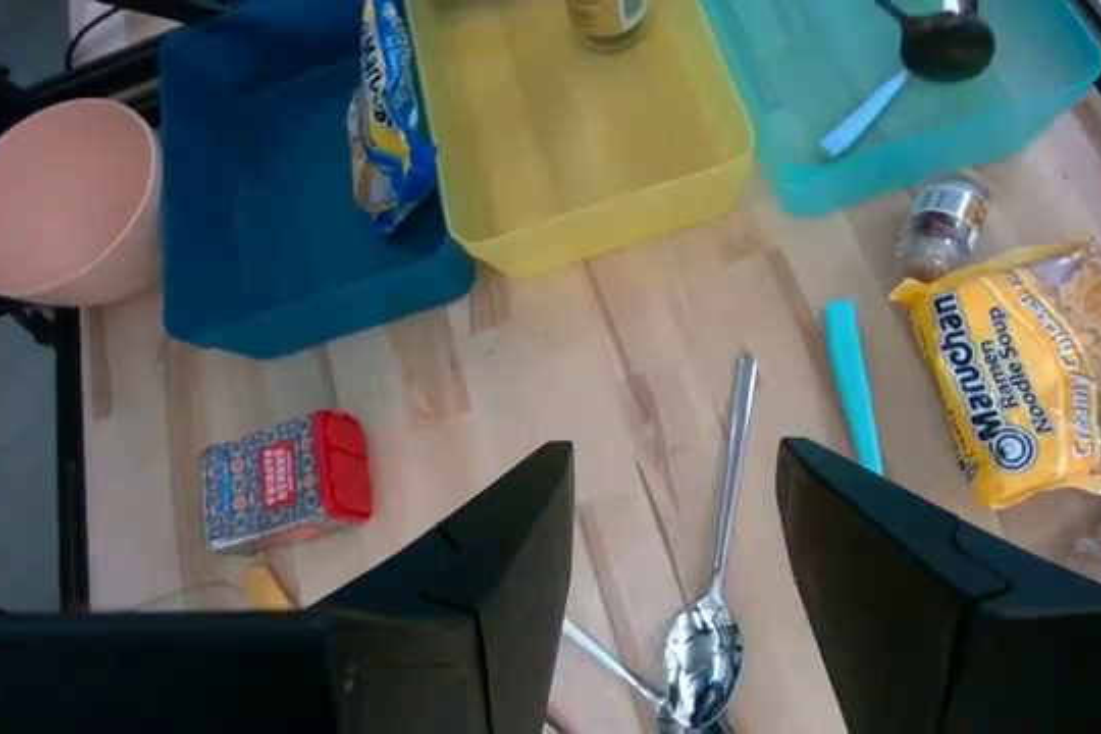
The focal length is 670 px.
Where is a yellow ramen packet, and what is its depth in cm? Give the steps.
Pixel: (1059, 378)
Opposite edges: (999, 254), (1098, 487)
Size in pixels = √((1098 - 999)² + (487 - 254)²) = 253 px
True size ≈ 12.9 cm
Distance = focal length · true size / size in pixels = 670 · 12.9 / 253 = 34.2 cm
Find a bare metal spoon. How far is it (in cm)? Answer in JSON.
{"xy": [722, 512], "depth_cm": 37.7}
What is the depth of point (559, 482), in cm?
8.9
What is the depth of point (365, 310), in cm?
42.3
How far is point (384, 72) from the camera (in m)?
0.407
